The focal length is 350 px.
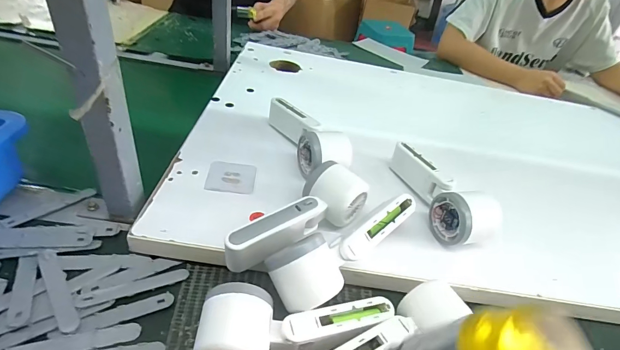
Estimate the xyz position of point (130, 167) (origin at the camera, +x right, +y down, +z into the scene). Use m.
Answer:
(-0.185, -0.008, 0.364)

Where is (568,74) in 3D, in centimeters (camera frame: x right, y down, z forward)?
(81.4, -31.7, 111.2)

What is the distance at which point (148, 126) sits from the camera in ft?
3.649

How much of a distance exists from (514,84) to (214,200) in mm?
866

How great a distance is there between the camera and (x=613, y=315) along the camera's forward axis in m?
0.378

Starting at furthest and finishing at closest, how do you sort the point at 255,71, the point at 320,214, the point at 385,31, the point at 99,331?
the point at 385,31
the point at 255,71
the point at 320,214
the point at 99,331

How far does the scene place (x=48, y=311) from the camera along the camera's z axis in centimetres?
30.0

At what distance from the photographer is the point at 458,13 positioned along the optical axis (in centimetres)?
101.5

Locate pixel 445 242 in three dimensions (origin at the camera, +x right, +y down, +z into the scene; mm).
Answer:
(154, 76, 399)

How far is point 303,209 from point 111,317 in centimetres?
19.4

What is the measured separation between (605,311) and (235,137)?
478 millimetres

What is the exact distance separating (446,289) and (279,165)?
245mm

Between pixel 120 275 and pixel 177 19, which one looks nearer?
pixel 120 275

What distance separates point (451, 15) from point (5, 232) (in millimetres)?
1121

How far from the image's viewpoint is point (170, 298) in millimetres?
332

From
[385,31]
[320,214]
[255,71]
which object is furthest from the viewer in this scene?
[385,31]

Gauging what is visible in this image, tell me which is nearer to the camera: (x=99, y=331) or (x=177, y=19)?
(x=99, y=331)

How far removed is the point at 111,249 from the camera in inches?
14.19

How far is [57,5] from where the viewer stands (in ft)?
0.841

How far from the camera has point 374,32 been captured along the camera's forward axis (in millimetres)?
2151

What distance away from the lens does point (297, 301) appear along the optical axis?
0.988 feet

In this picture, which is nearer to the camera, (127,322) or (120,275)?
(127,322)

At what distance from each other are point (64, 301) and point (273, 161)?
0.265m
